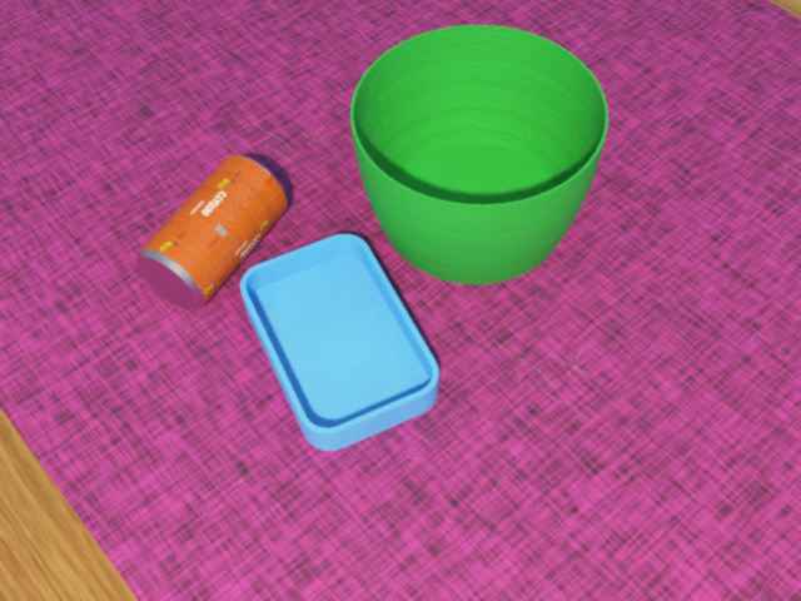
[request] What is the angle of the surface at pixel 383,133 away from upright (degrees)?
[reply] 11°
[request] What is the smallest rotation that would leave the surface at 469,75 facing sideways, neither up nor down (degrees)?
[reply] 7°
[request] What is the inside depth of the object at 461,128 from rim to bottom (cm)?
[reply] 11.7 cm
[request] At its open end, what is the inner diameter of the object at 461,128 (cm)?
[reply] 19.2 cm
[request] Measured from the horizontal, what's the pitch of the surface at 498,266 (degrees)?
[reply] 77°
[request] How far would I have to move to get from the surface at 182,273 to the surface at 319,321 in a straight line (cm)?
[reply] 11.4 cm
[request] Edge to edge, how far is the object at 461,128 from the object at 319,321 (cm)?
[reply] 1.9 cm
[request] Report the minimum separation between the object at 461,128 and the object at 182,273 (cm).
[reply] 6.7 cm
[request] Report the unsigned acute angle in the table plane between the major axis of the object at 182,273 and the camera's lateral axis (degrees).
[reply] 59°
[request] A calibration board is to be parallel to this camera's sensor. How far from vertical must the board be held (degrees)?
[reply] 55°
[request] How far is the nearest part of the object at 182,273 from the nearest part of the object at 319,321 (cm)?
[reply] 1.2 cm
